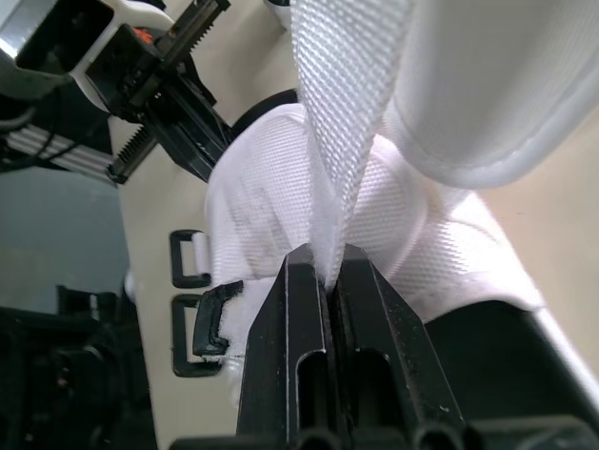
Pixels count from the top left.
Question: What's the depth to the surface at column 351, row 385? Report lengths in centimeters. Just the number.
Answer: 6.0

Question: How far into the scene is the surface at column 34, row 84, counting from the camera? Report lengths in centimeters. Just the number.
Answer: 23.9

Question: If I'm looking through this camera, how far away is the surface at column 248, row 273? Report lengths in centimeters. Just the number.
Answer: 12.7

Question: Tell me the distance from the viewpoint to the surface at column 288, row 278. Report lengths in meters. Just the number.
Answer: 0.074

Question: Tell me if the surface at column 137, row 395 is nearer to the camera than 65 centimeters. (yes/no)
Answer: yes

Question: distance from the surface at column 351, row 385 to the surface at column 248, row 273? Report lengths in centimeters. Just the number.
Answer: 7.2

